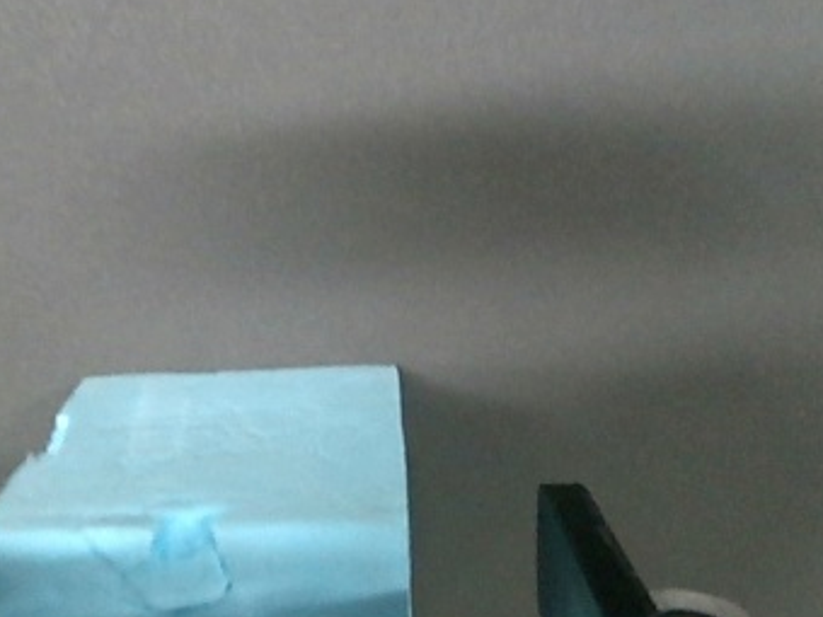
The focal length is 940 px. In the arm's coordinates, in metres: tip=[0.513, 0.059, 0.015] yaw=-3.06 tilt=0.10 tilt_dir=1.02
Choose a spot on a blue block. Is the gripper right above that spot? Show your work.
Blue block: pixel (197, 572)
Where the gripper would land: (268, 548)
Gap right in the picture ≈ -0.006 m
Gap up in the picture ≈ 0.018 m, after correcting for the viewing angle (in raw pixels, the point is below the landing spot)
Picture right, in the arm's axes = (cos(yaw), sin(yaw)) = (cos(-3.06), sin(-3.06)) = (-0.997, -0.082)
Picture up, in the arm's axes = (-sin(yaw), cos(yaw)) = (0.082, -0.997)
Move = gap right * picture right + gap up * picture up = -0.006 * (-0.997, -0.082) + 0.018 * (0.082, -0.997) = (0.007, -0.017) m
New position = tip + move = (0.513, 0.059) + (0.007, -0.017) = (0.520, 0.042) m
Distance to move = sqrt(0.007^2 + (-0.017)^2) = 0.018 m
Lined up (within 0.02 m)? 0.018 < 0.02, so yes
